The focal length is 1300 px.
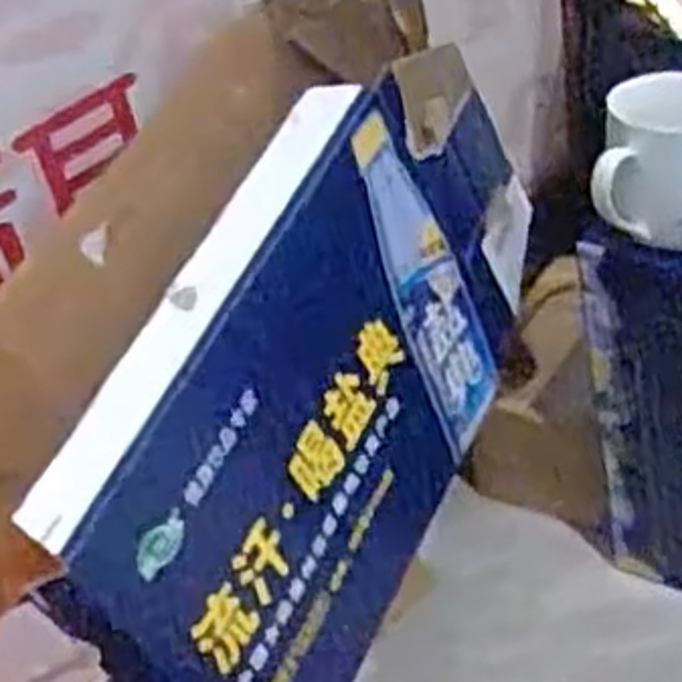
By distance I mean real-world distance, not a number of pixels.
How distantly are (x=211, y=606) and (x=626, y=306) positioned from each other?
309 mm

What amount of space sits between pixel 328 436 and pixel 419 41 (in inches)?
9.95

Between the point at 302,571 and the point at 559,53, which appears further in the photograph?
the point at 559,53

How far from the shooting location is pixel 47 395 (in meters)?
0.674

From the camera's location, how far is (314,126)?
2.362ft

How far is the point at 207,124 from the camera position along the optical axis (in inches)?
29.24

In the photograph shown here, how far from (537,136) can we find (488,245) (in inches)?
6.45

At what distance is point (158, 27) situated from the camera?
2.324ft

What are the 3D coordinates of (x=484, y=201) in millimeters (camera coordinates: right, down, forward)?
(97, -94, 864)

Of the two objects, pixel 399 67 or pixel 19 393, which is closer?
pixel 19 393

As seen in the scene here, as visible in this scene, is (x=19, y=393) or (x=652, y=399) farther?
(x=652, y=399)

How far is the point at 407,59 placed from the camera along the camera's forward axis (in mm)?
774

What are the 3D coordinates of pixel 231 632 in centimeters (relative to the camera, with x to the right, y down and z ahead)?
(-5.4, 14.6, 67.4)

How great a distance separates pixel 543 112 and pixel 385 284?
0.297m

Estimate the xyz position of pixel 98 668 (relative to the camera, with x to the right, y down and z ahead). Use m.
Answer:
(-0.111, 0.152, 0.628)

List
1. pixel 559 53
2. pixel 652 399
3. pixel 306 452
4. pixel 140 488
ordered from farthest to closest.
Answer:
pixel 559 53 → pixel 652 399 → pixel 306 452 → pixel 140 488

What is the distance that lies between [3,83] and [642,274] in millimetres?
372

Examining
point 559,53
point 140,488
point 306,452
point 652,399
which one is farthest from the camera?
point 559,53

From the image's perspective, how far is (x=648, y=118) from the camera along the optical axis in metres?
0.719

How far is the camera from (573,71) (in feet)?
3.248

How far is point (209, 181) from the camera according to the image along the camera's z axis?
2.442 feet

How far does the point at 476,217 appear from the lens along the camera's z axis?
858mm

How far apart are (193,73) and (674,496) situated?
432 mm
